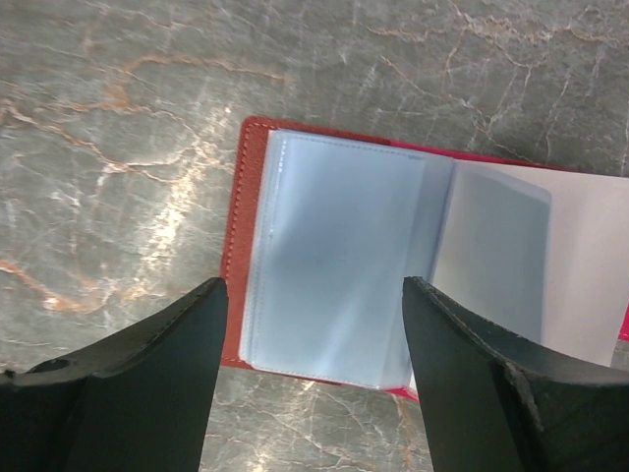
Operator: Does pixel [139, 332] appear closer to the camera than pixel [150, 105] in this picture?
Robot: Yes.
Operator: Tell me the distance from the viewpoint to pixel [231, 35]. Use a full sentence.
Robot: The estimated depth of pixel [231, 35] from the camera is 0.163 metres.
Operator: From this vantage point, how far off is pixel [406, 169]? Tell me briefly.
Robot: Pixel [406, 169] lies at roughly 0.158 metres from the camera.
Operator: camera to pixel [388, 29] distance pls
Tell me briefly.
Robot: Judging by eye, pixel [388, 29] is 0.160 metres from the camera.
